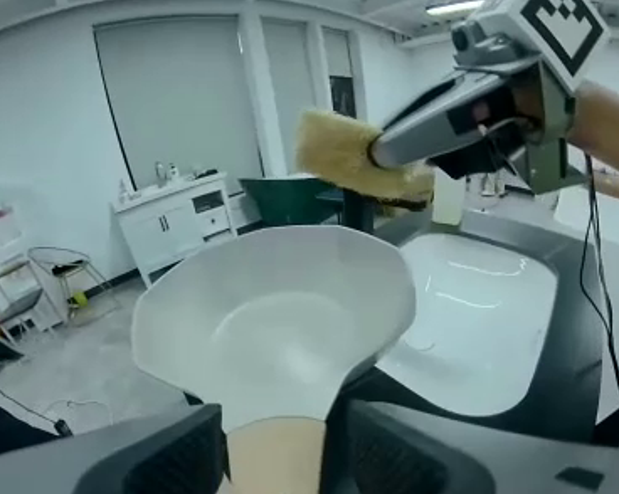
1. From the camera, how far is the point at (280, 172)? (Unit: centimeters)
It's about 322 cm away.
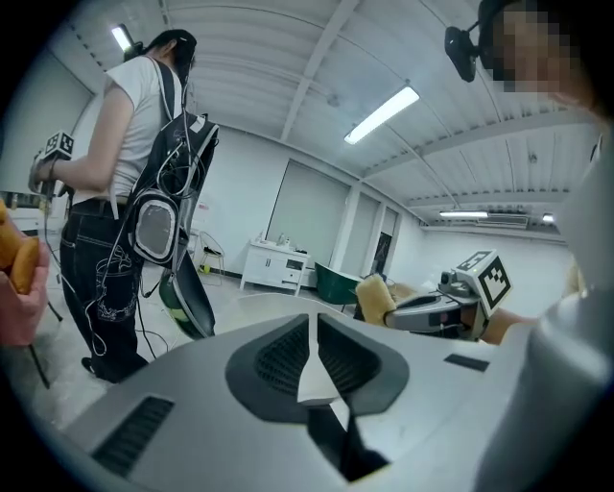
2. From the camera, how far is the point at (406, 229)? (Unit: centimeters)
It's about 405 cm away.
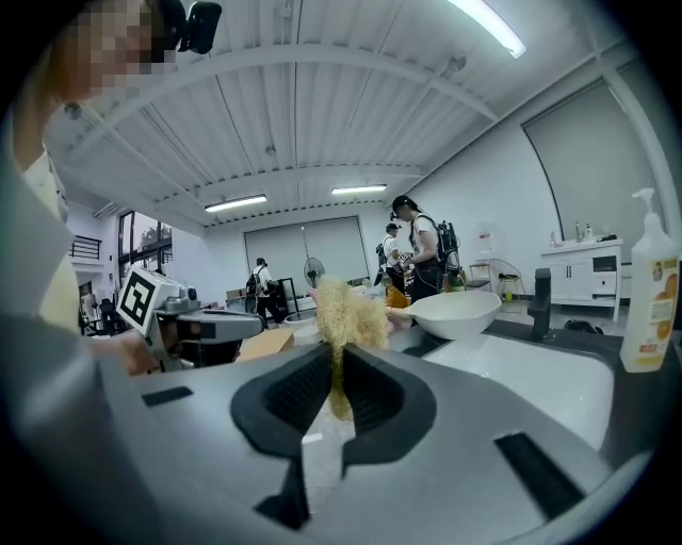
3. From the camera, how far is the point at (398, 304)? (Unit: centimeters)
It's about 232 cm away.
